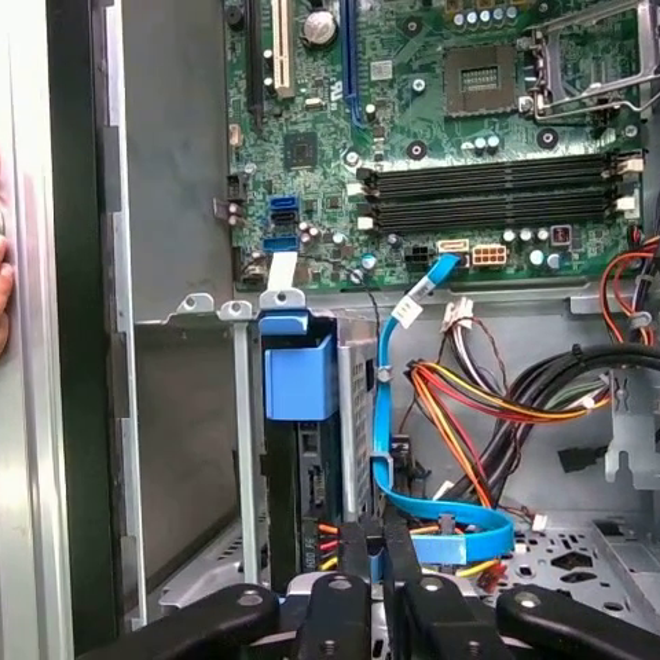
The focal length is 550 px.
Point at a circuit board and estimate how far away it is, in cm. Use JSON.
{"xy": [387, 151], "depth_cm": 33.0}
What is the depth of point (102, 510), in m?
0.197
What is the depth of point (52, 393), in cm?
40.2
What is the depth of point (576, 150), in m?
0.308
